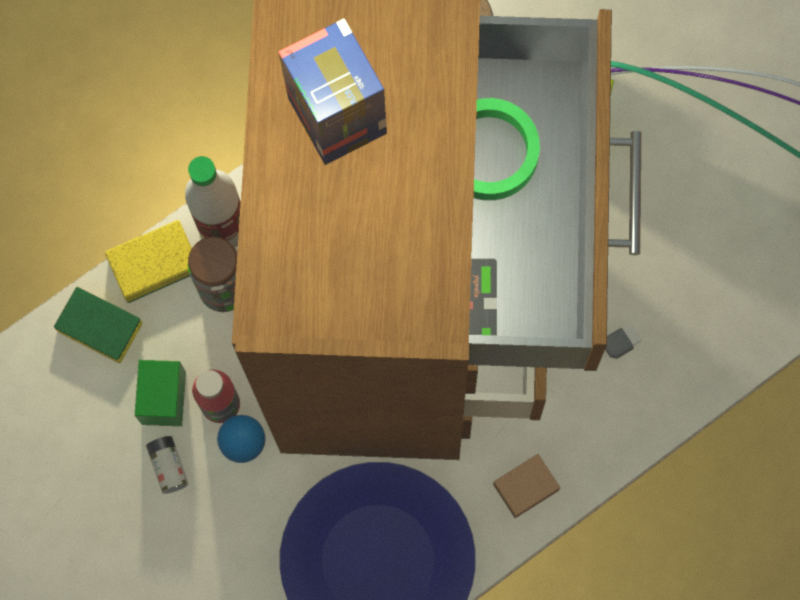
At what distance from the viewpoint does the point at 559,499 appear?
2278 mm

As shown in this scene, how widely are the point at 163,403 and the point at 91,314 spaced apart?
0.507ft

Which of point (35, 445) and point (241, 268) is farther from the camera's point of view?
point (35, 445)

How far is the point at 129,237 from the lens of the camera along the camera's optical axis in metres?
3.12

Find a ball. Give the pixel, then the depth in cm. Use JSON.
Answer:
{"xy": [241, 438], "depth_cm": 224.4}

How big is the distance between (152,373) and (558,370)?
0.48 meters

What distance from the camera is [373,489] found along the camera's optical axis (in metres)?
2.27

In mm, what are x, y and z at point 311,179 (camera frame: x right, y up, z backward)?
(-82, 112, -1797)

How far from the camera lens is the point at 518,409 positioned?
82.69 inches

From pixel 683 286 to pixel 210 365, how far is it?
1.899 feet

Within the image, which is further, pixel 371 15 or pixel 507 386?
pixel 507 386

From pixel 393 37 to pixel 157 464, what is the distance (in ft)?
2.23

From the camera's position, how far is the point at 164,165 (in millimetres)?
3151

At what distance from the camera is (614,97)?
7.871 feet

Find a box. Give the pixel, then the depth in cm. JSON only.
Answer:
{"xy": [334, 91], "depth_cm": 169.0}

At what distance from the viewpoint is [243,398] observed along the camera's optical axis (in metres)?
2.31

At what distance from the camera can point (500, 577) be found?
2.26 meters

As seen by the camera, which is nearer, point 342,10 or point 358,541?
point 342,10

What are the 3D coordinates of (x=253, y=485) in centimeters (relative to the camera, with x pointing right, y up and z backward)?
(-17.3, -21.9, -228.7)
